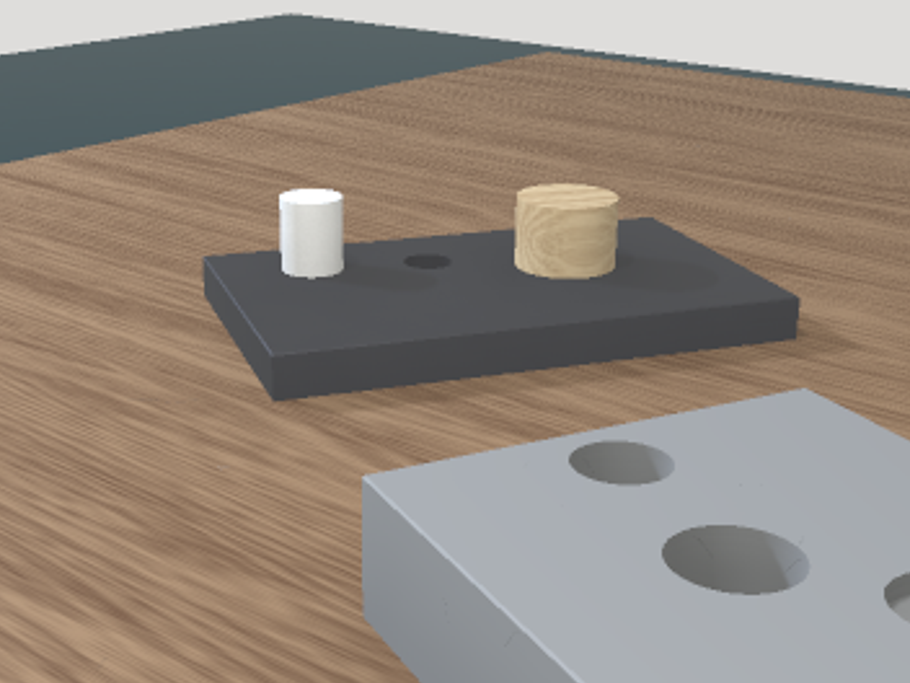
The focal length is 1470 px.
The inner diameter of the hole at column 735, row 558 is 2.4 centimetres.
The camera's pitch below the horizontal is 20 degrees.
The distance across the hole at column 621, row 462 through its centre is 2.0 centimetres.
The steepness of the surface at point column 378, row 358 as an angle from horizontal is 89 degrees.
